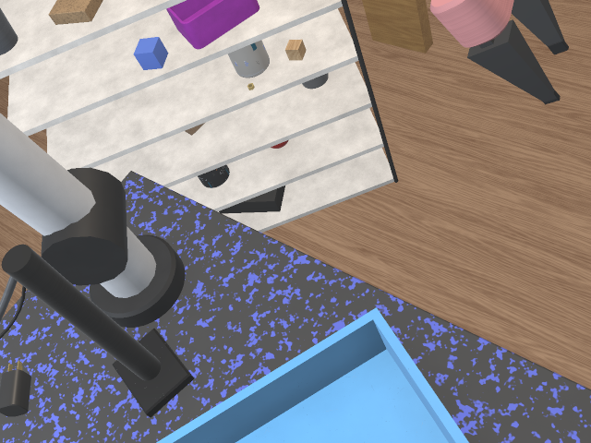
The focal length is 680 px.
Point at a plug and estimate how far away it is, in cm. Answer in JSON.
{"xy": [15, 391], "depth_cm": 80.0}
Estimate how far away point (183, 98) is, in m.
1.43
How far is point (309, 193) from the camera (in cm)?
171.0
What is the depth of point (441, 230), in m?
1.55
